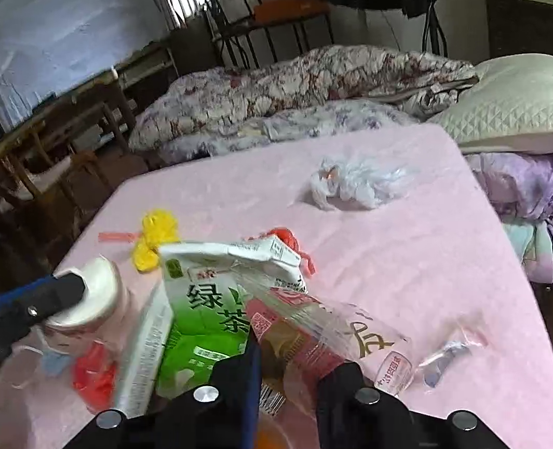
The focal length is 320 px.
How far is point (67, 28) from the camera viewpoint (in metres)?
2.175

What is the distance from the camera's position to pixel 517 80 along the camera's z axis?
1.558ft

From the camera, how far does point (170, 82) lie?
318.1cm

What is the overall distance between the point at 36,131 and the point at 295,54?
59.98 inches

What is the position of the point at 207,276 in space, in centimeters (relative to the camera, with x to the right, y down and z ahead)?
(-3.5, 2.6, 16.0)

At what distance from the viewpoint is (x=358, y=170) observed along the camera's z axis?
0.245 meters

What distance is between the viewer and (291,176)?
1.090 feet

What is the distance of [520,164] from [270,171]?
37.8 cm

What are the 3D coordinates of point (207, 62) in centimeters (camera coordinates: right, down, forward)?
(-63.9, -151.2, 266.7)

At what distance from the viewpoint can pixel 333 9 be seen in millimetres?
1387

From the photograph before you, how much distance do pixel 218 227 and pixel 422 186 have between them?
7.44 inches

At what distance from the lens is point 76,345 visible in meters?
0.172

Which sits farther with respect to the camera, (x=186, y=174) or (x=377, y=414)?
(x=186, y=174)

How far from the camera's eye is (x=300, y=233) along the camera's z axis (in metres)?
0.254

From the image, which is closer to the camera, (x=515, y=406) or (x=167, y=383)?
(x=515, y=406)

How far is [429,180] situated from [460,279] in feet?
0.385

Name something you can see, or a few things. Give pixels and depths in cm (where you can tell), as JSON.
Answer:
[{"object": "plastic bag", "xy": [354, 181], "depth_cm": 24.2}, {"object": "green carton", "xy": [208, 316], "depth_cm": 17.7}, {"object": "clear bottle", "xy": [328, 332]}, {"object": "small wrapper", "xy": [447, 355], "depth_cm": 14.2}]

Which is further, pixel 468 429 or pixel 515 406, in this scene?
pixel 515 406
